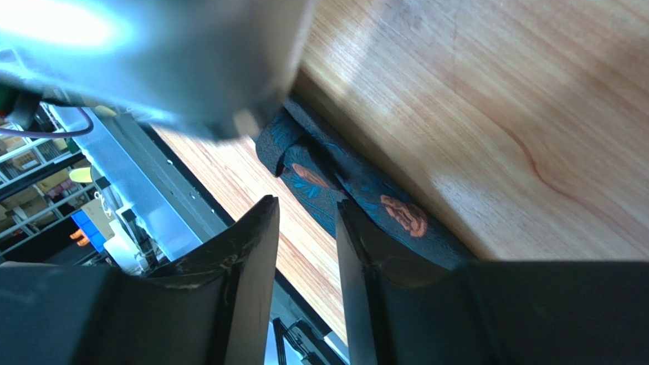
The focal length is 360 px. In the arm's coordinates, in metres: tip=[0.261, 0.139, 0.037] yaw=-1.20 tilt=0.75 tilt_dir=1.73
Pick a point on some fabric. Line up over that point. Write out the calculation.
Fabric: at (307, 156)
Where the gripper would land: (326, 188)
Error right in the image ≈ -0.009 m
Error up in the image ≈ 0.015 m
Image right, in the arm's axes = (cos(yaw), sin(yaw)) = (cos(-1.20), sin(-1.20)) = (0.362, -0.932)
Image up, in the arm's axes = (-sin(yaw), cos(yaw)) = (0.932, 0.362)
Move = error right * image right + error up * image up = -0.009 * (0.362, -0.932) + 0.015 * (0.932, 0.362) = (0.011, 0.014) m
Goal = tip + move = (0.261, 0.139) + (0.011, 0.014) = (0.272, 0.153) m
Length of the move = sqrt(0.011^2 + 0.014^2) = 0.018 m
Lined up before moving (within 0.02 m)? 0.018 < 0.02, so yes
